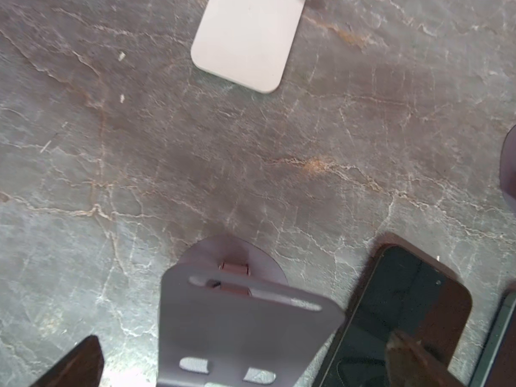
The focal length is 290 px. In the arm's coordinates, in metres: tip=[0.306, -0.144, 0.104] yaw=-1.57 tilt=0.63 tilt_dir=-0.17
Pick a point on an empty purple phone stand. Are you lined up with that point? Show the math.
Empty purple phone stand: pixel (237, 339)
Where the gripper would land if lowered straight down: (243, 341)
Error right in the image ≈ -0.001 m
Error up in the image ≈ 0.000 m
Image right, in the arm's axes = (cos(yaw), sin(yaw)) = (cos(-1.57), sin(-1.57)) = (0.001, -1.000)
Image up, in the arm's axes = (-sin(yaw), cos(yaw)) = (1.000, 0.001)
Move = error right × image right + error up × image up = -0.001 × (0.001, -1.000) + 0.000 × (1.000, 0.001) = (0.000, 0.001) m
New position = tip + move = (0.306, -0.144) + (0.000, 0.001) = (0.306, -0.143) m
Distance to move = √(0.000² + 0.001²) = 0.001 m
Lined up (within 0.02 m)? 0.001 < 0.02, so yes
